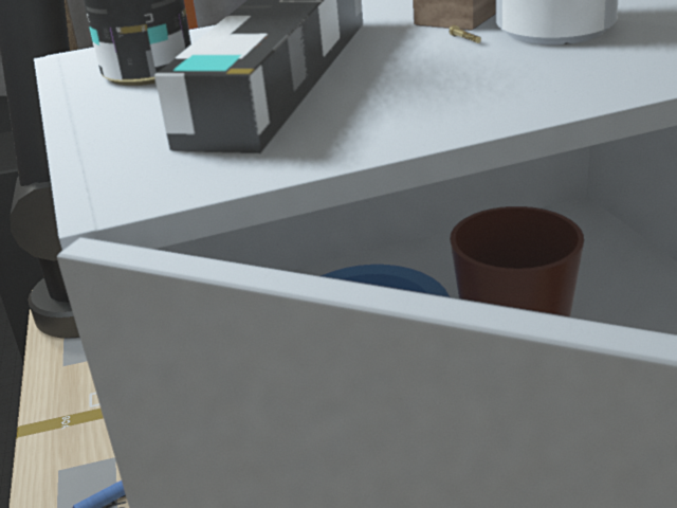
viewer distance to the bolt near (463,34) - 50.6 centimetres
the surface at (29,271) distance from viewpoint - 187.9 centimetres
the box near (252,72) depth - 38.1 centimetres
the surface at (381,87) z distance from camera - 45.6 centimetres
